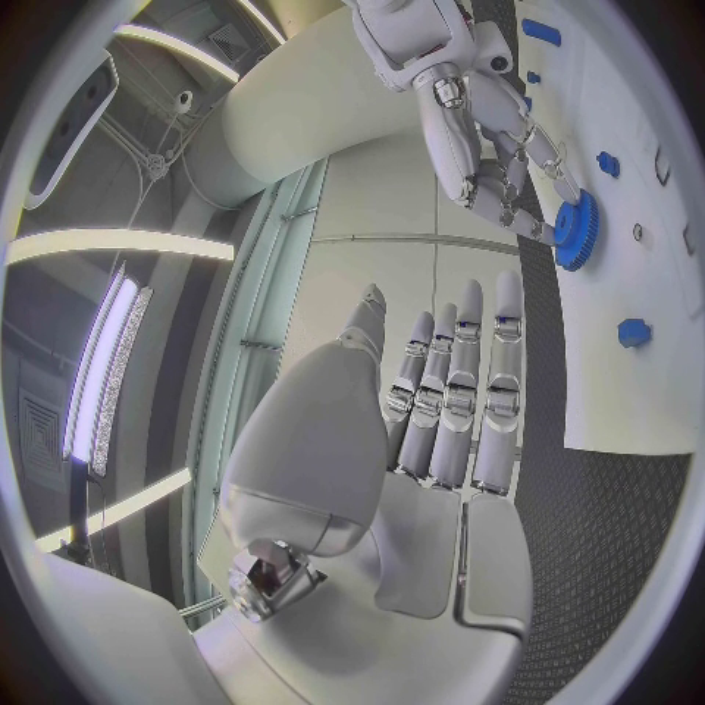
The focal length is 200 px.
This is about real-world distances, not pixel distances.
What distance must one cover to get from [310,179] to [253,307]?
1.401 metres

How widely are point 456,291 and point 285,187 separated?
2.164m

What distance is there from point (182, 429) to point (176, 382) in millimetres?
347

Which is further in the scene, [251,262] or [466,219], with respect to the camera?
[251,262]

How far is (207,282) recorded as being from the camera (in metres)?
1.553

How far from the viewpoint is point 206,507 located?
158.8cm

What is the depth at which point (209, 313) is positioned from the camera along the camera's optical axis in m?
1.505

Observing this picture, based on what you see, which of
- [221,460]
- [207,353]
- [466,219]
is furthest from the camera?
[221,460]

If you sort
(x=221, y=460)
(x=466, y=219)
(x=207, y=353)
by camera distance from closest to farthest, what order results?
(x=466, y=219) < (x=207, y=353) < (x=221, y=460)

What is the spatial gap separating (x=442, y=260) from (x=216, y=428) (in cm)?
228.2

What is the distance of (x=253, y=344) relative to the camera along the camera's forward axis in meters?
1.884

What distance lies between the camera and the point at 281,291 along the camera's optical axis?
1867 millimetres

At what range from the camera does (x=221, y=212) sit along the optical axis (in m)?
1.572

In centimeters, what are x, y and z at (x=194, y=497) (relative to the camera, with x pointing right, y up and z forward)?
(-170.6, -119.4, 148.3)

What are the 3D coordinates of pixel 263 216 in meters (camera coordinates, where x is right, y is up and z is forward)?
(-0.995, 1.193, 1.803)

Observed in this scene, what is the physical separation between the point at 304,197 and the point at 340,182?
3.082 ft

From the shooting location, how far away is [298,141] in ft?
3.571

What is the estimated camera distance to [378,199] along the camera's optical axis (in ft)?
3.774

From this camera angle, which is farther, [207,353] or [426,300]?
[207,353]

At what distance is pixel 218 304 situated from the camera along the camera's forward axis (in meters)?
1.492

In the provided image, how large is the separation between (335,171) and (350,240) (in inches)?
24.83

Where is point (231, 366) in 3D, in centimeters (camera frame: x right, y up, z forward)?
(-128.9, -8.8, 181.1)

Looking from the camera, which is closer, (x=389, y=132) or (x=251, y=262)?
(x=389, y=132)
